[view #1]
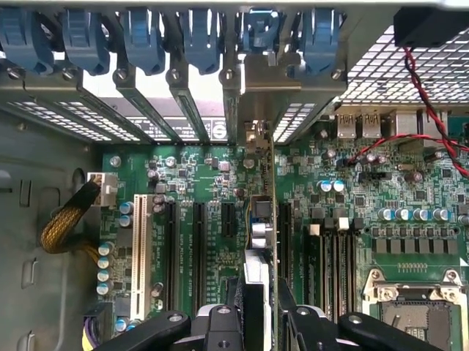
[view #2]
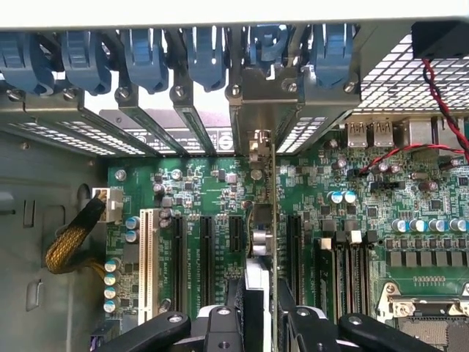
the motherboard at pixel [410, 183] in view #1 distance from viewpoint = 22 cm
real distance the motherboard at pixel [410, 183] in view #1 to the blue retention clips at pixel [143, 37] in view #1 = 21 cm
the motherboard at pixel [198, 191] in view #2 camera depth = 21 cm
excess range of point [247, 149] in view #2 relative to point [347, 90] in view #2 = 8 cm
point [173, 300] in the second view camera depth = 21 cm
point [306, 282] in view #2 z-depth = 21 cm
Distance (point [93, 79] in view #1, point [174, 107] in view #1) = 4 cm
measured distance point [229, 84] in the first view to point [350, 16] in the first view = 5 cm
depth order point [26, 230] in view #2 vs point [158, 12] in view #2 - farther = Point [26, 230] in view #2
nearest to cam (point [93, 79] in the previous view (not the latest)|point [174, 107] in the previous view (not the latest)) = Point [93, 79] in the previous view (not the latest)
